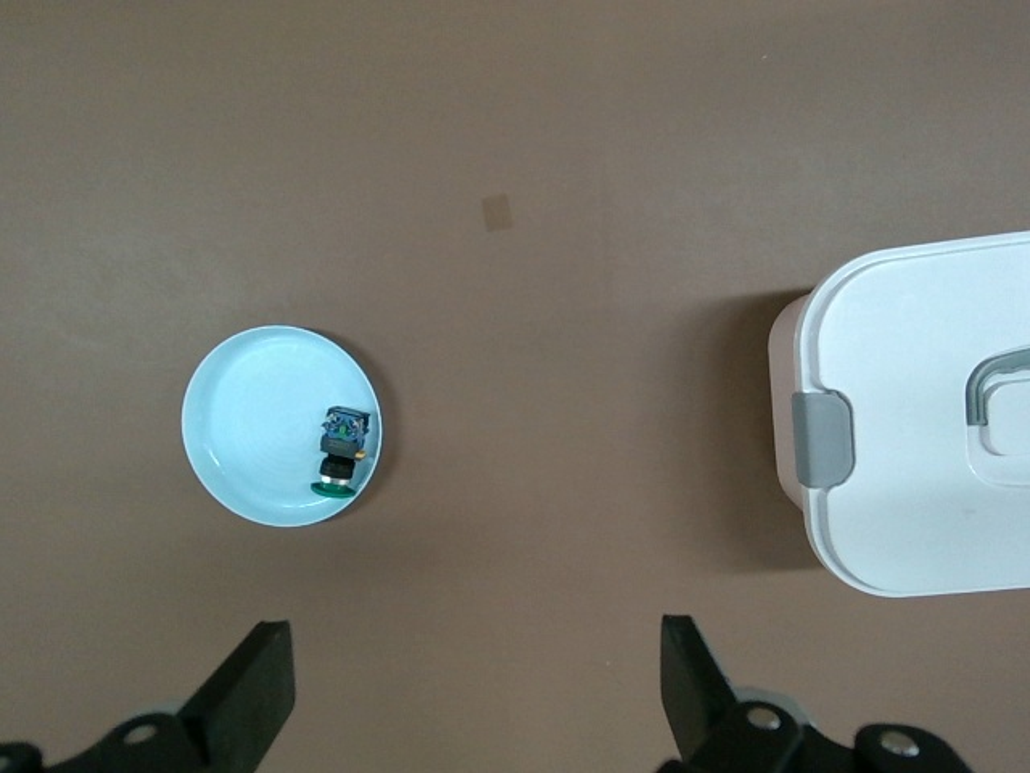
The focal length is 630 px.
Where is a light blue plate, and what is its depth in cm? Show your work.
Position in the image: (263, 390)
Edges: (281, 326), (281, 525)
Size in pixels = 525 - 326 = 199 px
Real size ≈ 18.4 cm
Distance = focal length · real size / size in pixels = 630 · 18.4 / 199 = 58.3 cm
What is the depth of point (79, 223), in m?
0.568
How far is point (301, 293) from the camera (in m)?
0.568
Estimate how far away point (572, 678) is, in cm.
59.8
